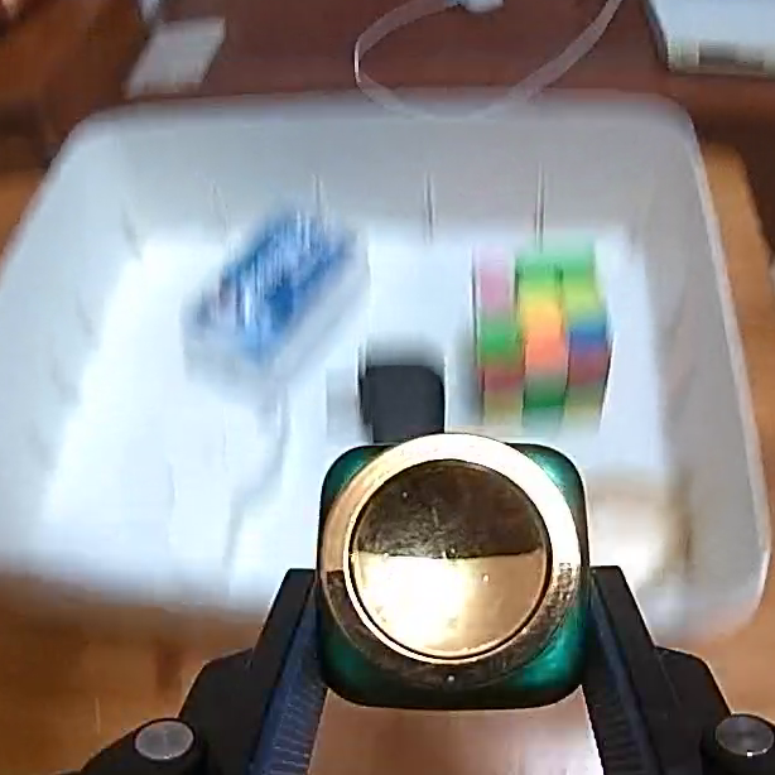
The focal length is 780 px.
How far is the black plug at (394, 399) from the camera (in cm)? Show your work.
Real size ≈ 3.6 cm
Edge pixels: (359, 406), (445, 390)
Size in the image = sqrt((445 - 359)^2 + (406 - 390)^2) = 87 px
Depth = focal length * real size / size in the image = 780 * 3.6 / 87 = 32.3 cm
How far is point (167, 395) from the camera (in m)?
0.360
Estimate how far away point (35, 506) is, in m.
0.318
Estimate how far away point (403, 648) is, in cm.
9.5
